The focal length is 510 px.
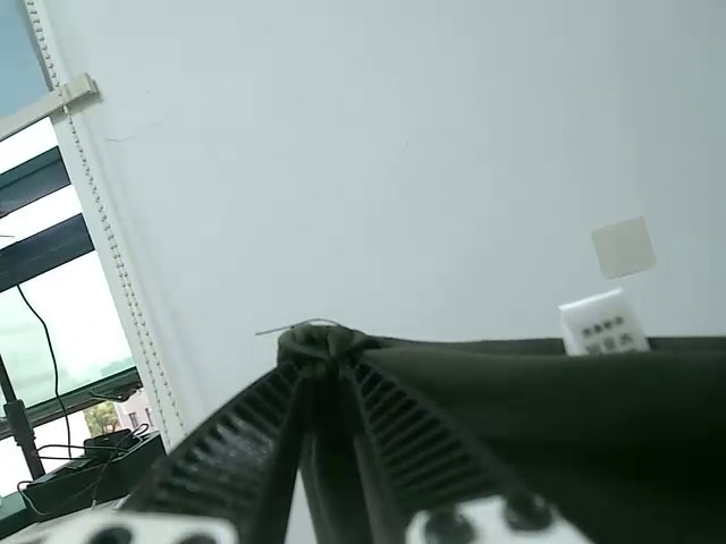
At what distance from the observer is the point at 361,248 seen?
2.106ft

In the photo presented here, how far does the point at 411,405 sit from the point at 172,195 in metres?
0.653

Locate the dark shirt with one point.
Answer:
[545,421]

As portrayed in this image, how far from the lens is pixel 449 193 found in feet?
2.038

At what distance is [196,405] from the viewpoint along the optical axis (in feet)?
2.245

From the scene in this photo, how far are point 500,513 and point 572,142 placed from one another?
1.960 feet

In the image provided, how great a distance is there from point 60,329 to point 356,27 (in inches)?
99.25

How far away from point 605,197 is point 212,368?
0.531 metres

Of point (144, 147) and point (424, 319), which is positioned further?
point (144, 147)

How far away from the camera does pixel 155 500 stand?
0.082 metres

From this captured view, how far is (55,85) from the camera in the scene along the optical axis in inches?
28.24

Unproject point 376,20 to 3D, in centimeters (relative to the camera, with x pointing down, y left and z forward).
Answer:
(-31.2, -1.8, 63.5)

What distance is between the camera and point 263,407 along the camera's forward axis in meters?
0.106

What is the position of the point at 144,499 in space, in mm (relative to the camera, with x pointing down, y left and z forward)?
(36, 34, 82)

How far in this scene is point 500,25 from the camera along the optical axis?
60.7cm

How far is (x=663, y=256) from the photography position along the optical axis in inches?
22.84

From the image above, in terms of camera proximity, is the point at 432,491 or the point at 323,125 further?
the point at 323,125
